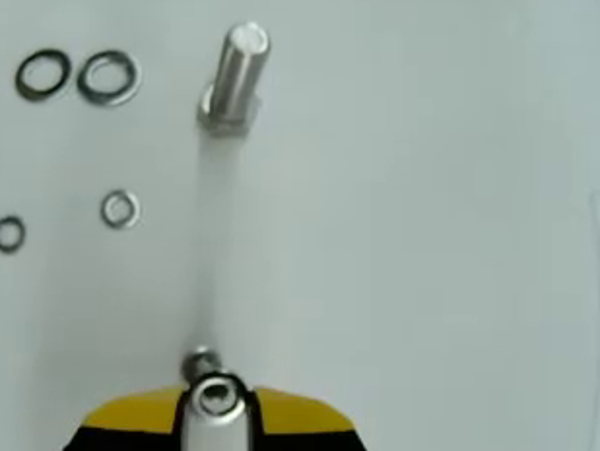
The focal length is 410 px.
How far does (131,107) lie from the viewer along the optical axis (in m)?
0.20

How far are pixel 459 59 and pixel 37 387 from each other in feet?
1.11

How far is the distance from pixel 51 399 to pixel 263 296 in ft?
0.38

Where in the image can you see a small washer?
[214, 399]

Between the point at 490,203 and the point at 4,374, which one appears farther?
the point at 490,203

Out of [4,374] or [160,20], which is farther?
[160,20]

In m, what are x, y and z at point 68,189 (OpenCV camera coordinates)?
(-0.112, -0.017, 0.178)

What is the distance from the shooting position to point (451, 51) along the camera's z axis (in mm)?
278

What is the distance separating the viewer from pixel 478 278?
0.789 ft

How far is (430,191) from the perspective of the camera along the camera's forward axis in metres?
0.24

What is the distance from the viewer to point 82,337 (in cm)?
16.6

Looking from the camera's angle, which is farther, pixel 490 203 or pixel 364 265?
pixel 490 203

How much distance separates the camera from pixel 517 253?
256 millimetres

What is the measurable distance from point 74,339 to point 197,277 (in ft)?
0.22

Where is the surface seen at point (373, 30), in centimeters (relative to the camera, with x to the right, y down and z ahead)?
(5.6, -13.1, 25.8)

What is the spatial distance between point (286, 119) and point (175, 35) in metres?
0.08

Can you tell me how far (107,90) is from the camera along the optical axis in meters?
0.19

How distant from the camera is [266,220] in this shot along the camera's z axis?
205mm
